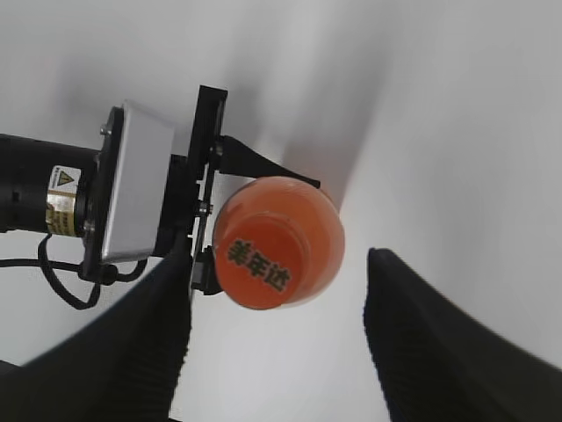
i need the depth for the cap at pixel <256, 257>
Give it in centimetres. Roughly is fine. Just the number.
14

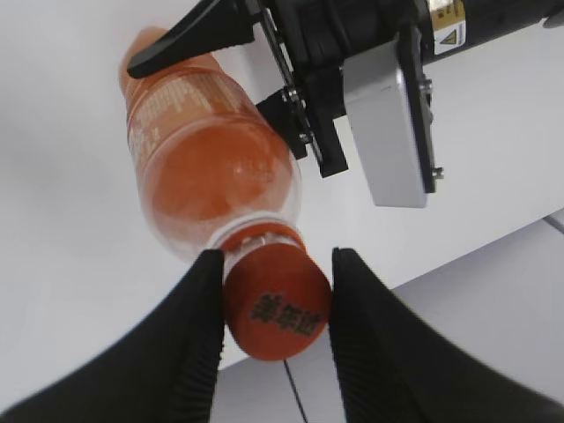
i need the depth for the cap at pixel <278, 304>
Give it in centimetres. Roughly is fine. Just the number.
11

